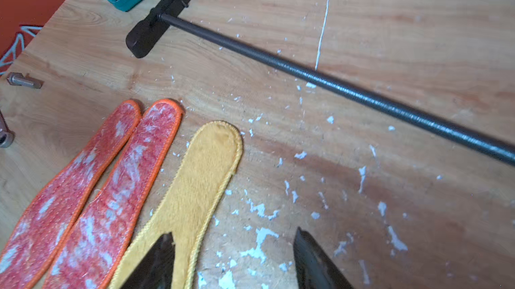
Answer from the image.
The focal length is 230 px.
(1) Where, left or right, would the insole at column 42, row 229 be in a left-right mirrored copy of the picture?
Solution: right
(2) If the robot grabbed at the view's centre and missed the insole, which way should the next attempt move, right or left?
Solution: left
